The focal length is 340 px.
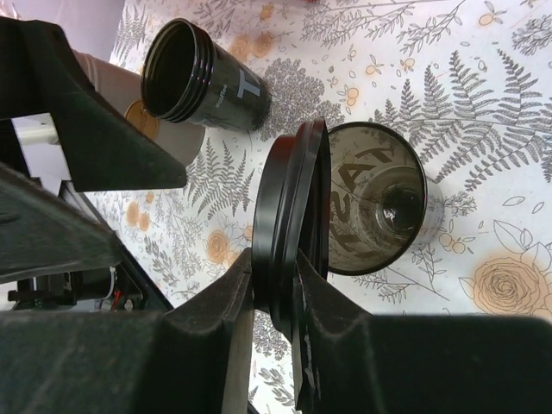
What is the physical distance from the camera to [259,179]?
14.61 inches

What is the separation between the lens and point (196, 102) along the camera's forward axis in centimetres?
29.6

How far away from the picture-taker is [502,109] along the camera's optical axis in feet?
0.75

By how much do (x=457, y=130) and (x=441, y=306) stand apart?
12.9 cm

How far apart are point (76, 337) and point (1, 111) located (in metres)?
0.19

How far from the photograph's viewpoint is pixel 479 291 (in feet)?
0.75

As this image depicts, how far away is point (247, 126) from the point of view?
14.45 inches

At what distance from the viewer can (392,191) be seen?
25.2 cm

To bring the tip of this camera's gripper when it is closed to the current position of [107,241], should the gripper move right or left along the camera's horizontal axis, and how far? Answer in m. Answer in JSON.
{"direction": "left", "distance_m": 0.058}

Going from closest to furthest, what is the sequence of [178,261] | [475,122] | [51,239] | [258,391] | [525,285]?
[51,239] → [525,285] → [475,122] → [258,391] → [178,261]

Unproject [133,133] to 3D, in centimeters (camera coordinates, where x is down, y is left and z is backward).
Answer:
(-4.6, 8.5, -20.0)

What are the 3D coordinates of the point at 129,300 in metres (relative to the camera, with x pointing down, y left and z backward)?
(0.139, 0.227, -0.521)

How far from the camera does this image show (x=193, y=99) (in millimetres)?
293

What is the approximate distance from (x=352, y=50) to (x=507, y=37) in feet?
0.40

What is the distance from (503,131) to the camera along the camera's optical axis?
228 millimetres

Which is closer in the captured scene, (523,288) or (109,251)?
(109,251)

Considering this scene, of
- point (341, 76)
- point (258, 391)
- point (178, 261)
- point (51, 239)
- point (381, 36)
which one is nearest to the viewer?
point (51, 239)

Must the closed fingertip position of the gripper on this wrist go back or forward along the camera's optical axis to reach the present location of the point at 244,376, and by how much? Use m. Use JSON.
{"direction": "back", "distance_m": 0.068}

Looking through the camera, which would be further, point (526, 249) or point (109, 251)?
point (526, 249)

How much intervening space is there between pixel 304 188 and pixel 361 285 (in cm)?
19.4

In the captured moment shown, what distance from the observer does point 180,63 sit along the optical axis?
342 mm

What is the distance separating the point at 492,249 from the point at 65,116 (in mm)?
283

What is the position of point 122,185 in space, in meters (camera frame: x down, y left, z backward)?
(-0.016, 0.098, -0.214)

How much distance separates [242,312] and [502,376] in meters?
0.06

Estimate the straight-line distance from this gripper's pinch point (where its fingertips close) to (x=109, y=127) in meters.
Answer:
0.13

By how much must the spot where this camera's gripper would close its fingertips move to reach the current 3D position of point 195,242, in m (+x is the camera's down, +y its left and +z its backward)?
(0.022, 0.102, -0.285)
